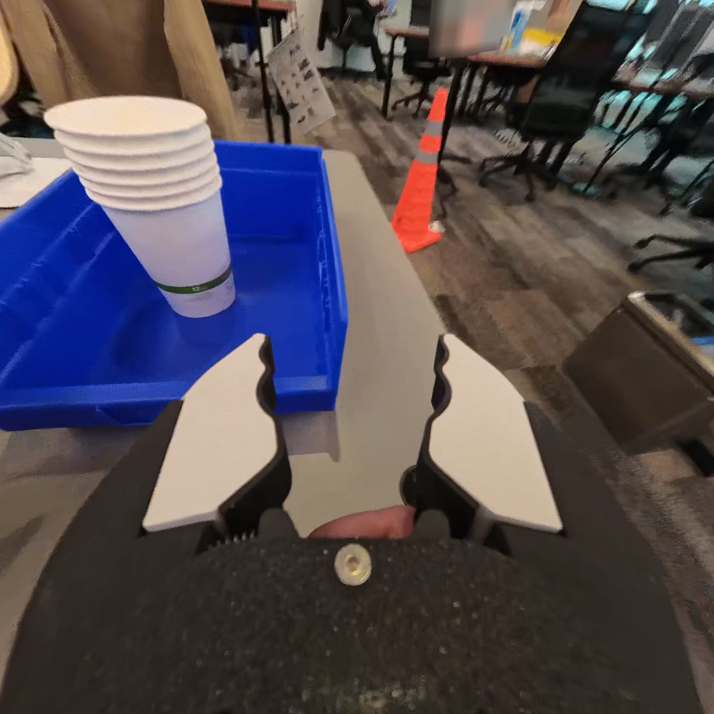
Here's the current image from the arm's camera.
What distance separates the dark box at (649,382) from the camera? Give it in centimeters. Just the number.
96
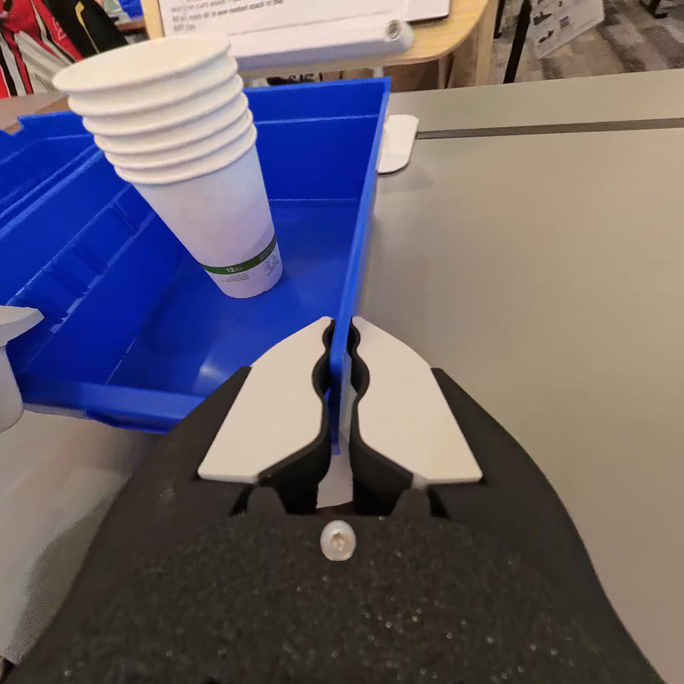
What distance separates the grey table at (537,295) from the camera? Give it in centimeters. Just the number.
23
